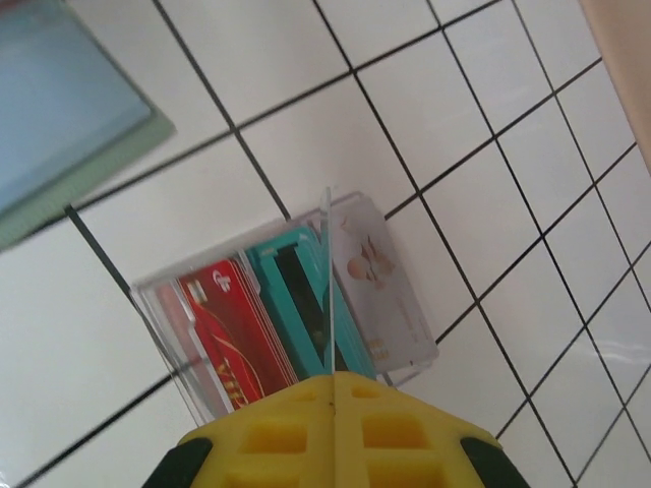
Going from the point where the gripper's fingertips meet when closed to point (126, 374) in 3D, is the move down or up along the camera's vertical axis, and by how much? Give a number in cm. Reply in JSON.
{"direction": "down", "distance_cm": 3.1}

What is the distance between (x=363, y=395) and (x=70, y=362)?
0.592ft

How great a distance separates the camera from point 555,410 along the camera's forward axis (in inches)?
13.79

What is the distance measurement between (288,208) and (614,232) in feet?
1.166

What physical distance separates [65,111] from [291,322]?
156 millimetres

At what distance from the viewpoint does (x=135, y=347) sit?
0.210 metres

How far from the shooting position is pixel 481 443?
0.061 meters

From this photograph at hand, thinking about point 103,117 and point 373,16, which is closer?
point 103,117

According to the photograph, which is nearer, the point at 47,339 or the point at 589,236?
the point at 47,339

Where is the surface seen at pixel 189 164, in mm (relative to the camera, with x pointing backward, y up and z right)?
(-229, 48, -77)

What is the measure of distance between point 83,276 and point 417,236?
0.214 metres

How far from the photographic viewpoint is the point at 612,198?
410 mm

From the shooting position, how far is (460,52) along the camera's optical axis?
32.9cm

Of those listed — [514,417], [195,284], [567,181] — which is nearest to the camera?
[195,284]

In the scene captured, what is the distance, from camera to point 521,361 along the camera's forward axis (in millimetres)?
336

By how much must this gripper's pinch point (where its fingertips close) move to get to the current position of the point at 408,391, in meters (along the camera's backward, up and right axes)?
(-0.190, -0.067, 0.057)

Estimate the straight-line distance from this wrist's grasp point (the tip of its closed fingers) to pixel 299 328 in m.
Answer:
0.104

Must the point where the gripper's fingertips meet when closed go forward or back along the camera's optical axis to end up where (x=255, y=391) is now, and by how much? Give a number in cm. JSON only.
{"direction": "forward", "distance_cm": 10.6}

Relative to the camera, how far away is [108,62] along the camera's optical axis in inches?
8.33

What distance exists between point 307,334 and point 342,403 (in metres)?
0.124

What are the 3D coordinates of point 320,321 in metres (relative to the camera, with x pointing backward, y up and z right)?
(-0.198, -0.036, -0.002)

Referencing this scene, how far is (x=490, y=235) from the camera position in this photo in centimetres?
33.0

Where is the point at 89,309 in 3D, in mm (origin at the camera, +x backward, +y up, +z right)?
(-202, -31, -120)

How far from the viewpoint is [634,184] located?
429mm

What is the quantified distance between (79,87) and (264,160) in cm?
10.3

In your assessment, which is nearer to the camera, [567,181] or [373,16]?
[373,16]

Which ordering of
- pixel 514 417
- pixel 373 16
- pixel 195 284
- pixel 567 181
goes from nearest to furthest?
pixel 195 284
pixel 373 16
pixel 514 417
pixel 567 181
